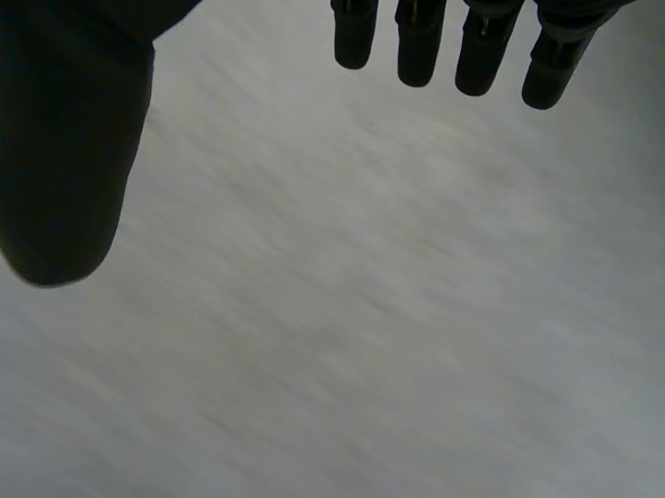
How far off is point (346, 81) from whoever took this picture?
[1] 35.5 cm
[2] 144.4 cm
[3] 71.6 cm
[3]

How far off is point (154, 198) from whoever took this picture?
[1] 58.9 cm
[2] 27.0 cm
[1]

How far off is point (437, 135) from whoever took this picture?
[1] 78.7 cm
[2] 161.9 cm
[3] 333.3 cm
[1]

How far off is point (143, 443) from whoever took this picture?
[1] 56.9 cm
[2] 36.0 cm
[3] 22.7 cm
[1]

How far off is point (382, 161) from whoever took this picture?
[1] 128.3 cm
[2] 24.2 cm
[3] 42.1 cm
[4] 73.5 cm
[4]

